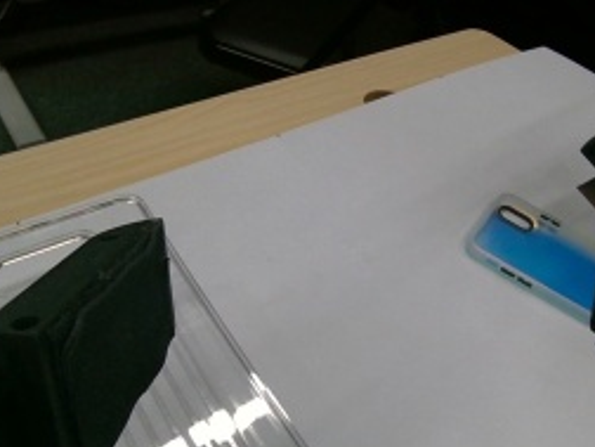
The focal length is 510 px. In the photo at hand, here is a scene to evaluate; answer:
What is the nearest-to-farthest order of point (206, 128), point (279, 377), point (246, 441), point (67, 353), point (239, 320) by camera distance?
point (67, 353) < point (246, 441) < point (279, 377) < point (239, 320) < point (206, 128)

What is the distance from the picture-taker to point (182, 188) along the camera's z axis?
1.253 ft

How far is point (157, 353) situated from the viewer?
0.091 m

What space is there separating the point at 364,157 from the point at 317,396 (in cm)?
21.4

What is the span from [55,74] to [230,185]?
1.438 m

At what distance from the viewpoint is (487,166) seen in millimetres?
431

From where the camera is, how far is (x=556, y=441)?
0.867 feet

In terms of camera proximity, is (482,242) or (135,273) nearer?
(135,273)

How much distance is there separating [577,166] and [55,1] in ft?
6.436

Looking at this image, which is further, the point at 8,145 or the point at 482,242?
the point at 8,145

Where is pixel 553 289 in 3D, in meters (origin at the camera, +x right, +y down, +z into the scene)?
(0.179, 0.046, 0.338)

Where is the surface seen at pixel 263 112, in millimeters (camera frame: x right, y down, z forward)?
(-30, -103, 490)

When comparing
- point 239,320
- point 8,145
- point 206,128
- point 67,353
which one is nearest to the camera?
point 67,353

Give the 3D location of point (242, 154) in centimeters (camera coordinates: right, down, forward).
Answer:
(-4.2, -5.3, 41.3)

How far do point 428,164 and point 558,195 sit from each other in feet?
0.370

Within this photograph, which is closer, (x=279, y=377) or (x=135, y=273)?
(x=135, y=273)

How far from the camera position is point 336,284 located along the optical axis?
330 millimetres

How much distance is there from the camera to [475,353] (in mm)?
301

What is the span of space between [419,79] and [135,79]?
125.8 centimetres

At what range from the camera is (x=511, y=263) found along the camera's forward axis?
1.160 feet

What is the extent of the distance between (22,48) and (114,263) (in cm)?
186.3

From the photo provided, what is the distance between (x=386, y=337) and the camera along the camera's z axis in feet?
1.000

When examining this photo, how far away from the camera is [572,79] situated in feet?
1.828
